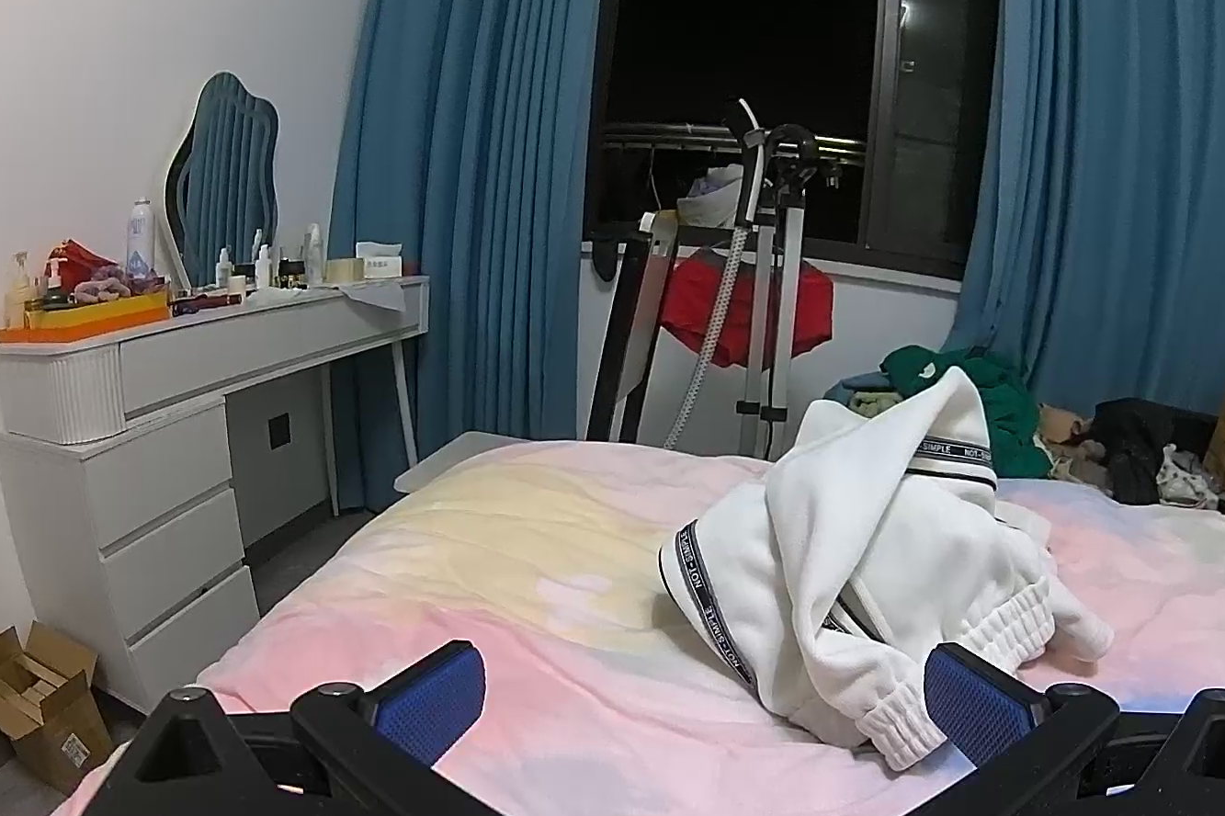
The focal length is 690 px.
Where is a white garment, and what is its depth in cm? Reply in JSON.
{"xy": [871, 550], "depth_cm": 44.1}
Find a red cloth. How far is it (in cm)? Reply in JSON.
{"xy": [692, 289], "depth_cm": 154.0}
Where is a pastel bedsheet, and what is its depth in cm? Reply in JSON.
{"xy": [610, 725], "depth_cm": 41.6}
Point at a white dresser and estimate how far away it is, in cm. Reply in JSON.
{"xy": [110, 451], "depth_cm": 82.2}
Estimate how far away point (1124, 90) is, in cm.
152.0
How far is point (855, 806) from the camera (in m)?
0.35
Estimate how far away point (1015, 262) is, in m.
1.75
